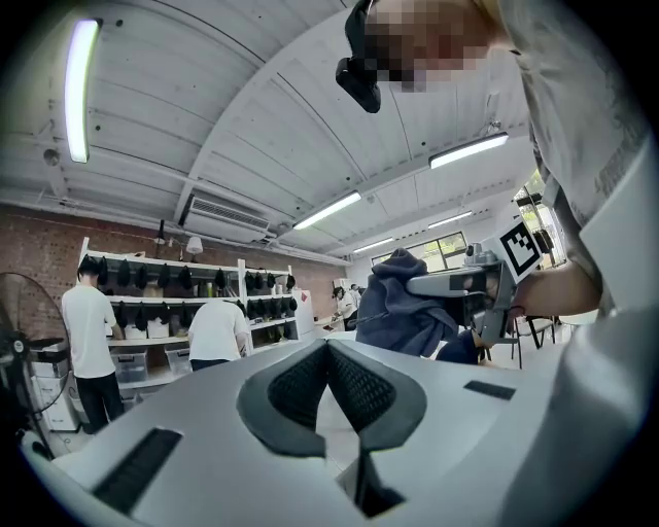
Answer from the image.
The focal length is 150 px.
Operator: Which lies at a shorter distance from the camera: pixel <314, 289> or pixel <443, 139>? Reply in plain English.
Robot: Pixel <443, 139> sits closer.
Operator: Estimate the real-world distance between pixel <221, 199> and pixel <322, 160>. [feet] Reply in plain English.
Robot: Roughly 4.9 ft.
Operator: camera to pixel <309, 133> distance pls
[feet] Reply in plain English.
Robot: 4.5 ft.
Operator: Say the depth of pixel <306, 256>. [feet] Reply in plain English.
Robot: That's 13.2 ft.
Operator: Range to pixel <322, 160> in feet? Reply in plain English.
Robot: About 5.7 ft.
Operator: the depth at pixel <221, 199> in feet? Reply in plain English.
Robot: It's roughly 6.1 ft from the lens.
